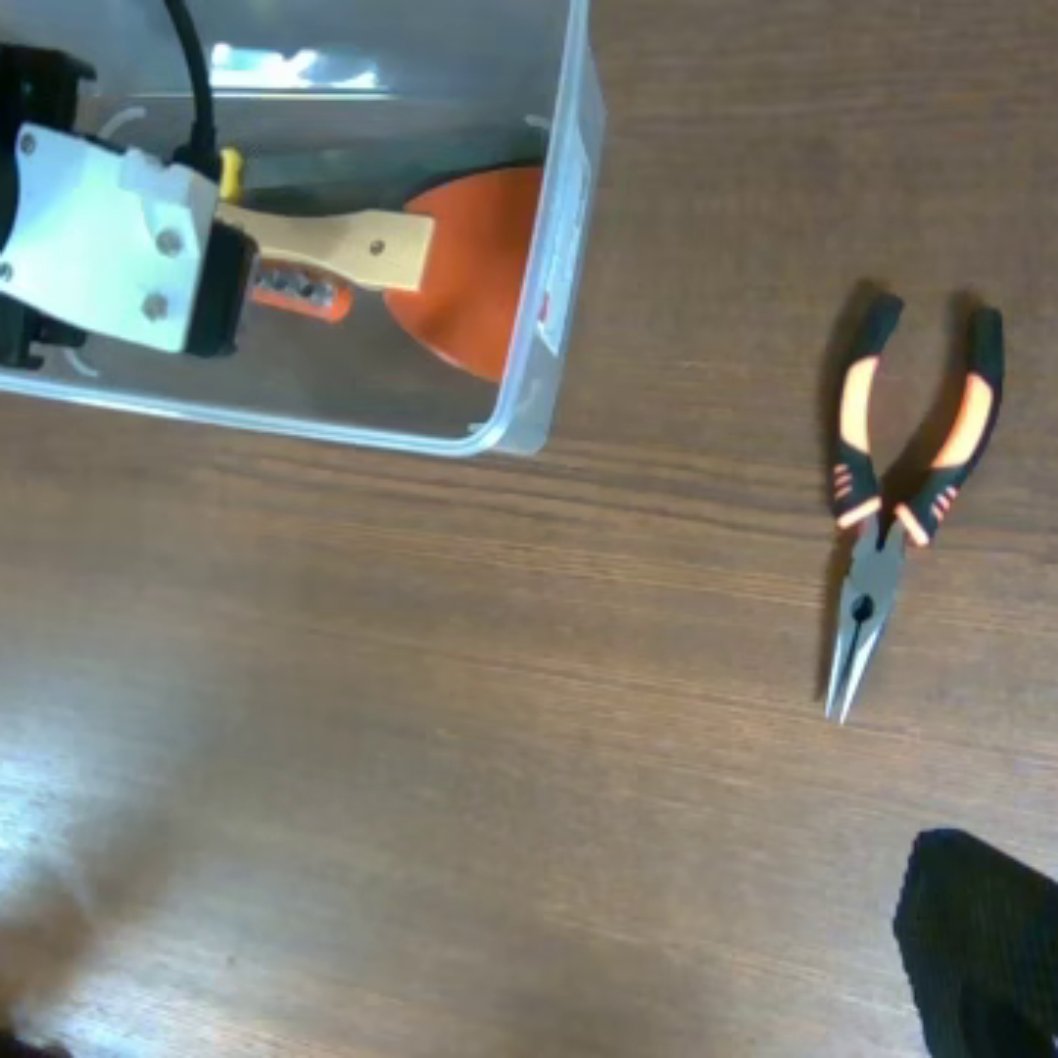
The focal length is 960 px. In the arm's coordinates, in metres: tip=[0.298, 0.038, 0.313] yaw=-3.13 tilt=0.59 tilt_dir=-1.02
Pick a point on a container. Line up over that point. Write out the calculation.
Container: at (412, 86)
Spot straight below the gripper: (698, 663)
Offset right in the picture ≈ -0.129 m
Offset up in the picture ≈ 0.273 m
Picture right, in the arm's axes = (cos(yaw), sin(yaw)) = (cos(-3.13), sin(-3.13)) = (-1.000, -0.012)
Picture up, in the arm's axes = (-sin(yaw), cos(yaw)) = (0.012, -1.000)
Move = offset right × picture right + offset up × picture up = -0.129 × (-1.000, -0.012) + 0.273 × (0.012, -1.000) = (0.132, -0.271) m
Goal = tip + move = (0.298, 0.038) + (0.132, -0.271) = (0.430, -0.233) m
Distance to move = √(0.132² + (-0.271)²) = 0.301 m
Lined up before the move (within 0.02 m)? 0.301 ≥ 0.02, so no
